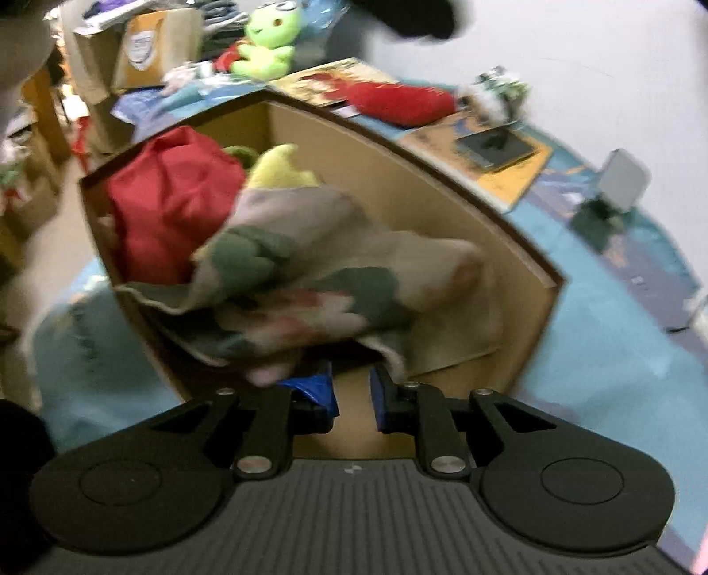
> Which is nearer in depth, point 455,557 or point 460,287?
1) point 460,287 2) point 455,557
2
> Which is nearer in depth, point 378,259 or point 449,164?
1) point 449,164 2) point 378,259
2
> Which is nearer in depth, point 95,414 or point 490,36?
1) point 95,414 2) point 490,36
1
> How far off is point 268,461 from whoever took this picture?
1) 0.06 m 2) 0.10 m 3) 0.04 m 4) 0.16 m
1
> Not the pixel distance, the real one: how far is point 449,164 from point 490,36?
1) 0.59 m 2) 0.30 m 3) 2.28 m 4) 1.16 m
2
